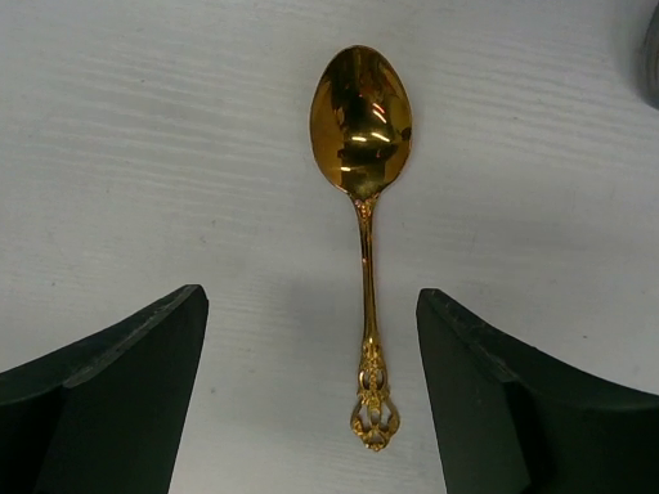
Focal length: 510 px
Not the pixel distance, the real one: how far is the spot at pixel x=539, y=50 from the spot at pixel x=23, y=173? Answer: In the real scene, the spot at pixel x=539, y=50 and the spot at pixel x=23, y=173 are separated by 19.0 centimeters, point to point.
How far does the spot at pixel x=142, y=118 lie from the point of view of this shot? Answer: The range from the camera to the spot at pixel x=142, y=118 is 17.9 centimeters.
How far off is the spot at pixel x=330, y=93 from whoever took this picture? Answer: From the viewpoint of this photo, the spot at pixel x=330, y=93 is 15.5 centimeters away.
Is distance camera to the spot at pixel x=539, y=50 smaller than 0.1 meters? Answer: nope
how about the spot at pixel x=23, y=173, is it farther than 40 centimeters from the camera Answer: nope
